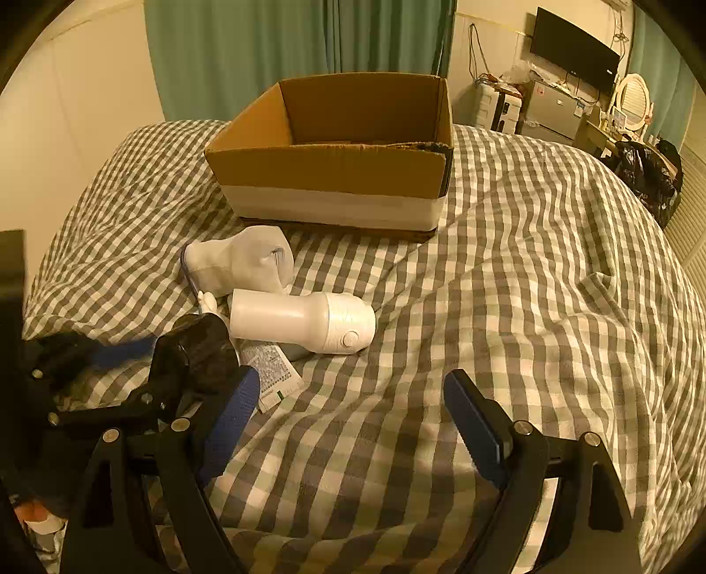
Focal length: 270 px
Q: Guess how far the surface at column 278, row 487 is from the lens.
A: I'd say 0.102m.
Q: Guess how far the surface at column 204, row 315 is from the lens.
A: I'd say 0.156m.
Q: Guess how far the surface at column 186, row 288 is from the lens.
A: I'd say 0.232m.
